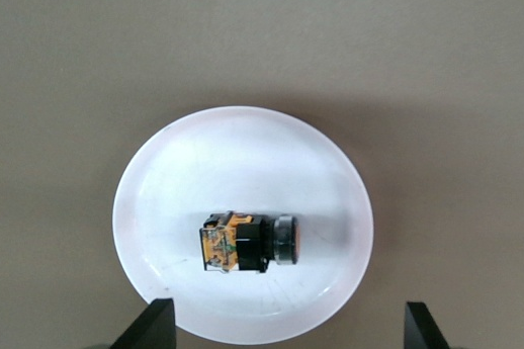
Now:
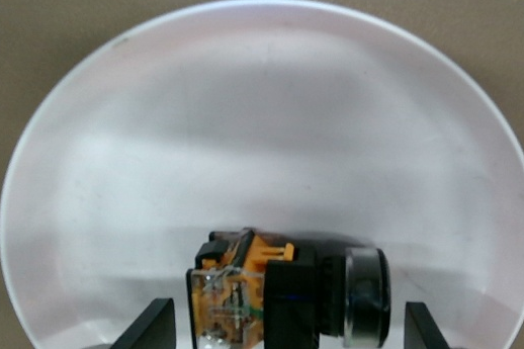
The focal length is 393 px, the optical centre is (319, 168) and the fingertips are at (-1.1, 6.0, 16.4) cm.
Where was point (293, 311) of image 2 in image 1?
[250, 246]
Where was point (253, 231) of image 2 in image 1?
[232, 212]
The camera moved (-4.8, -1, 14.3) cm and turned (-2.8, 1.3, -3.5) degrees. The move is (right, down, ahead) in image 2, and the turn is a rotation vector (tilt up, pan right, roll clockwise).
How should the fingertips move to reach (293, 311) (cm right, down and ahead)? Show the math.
Match in image 1: (250, 246)
Lens distortion: small
Corrected for the turn = (250, 246) rotated by (2.8, -1.3, 3.5) degrees = (237, 222)
Parallax in y = 222 - 311 = -89 px
Pixels from centre = 222 - 168 = 54 px
Depth = (focal length · move down - pixels from centre · move ahead) / parallax = (393 · (-1) - 54 · 14.3) / (-89) = (-393 - 772.2) / (-89) = -1165.2 / (-89) = 13.1 cm
Right of the camera = (x - centre x) · depth / focal length = (293 - 319) · 13.1 / 393 = -0.9 cm
Down from the camera = (y - centre y) · depth / focal length = (311 - 168) · 13.1 / 393 = 4.8 cm
Offset = (right, down, depth) - fingertips = (-0.9, 4.8, 13.1) - (-1.1, 6.0, 16.4) = (0.2, -1.2, -3.3) cm
Would closing now pinch that exact spot? maybe
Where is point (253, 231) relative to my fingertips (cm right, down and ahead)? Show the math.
Match in image 1: (232, 212)
Lens distortion: small
Corrected for the turn = (232, 212) rotated by (2.8, -1.3, 3.5) degrees = (221, 187)
Parallax in y = 187 - 231 = -44 px
Pixels from centre = 187 - 168 = 19 px
Depth = (focal length · move down - pixels from centre · move ahead) / parallax = (393 · (-1) - 19 · 14.3) / (-44) = (-393 - 271.7) / (-44) = -664.7 / (-44) = 15.1 cm
Right of the camera = (x - centre x) · depth / focal length = (253 - 319) · 15.1 / 393 = -2.5 cm
Down from the camera = (y - centre y) · depth / focal length = (231 - 168) · 15.1 / 393 = 2.4 cm
Offset = (right, down, depth) - fingertips = (-2.5, 2.4, 15.1) - (-1.1, 6.0, 16.4) = (-1.4, -3.6, -1.3) cm
Would closing now pinch that exact spot? no
